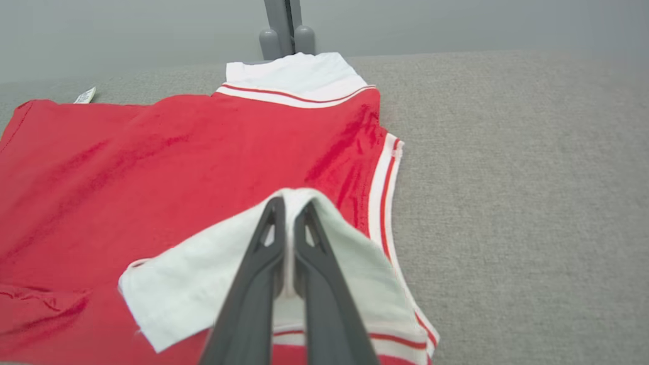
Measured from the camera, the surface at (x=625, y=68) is 0.319 metres away.
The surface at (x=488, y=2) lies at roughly 0.537 metres from the camera.
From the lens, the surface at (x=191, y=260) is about 0.127 metres away.
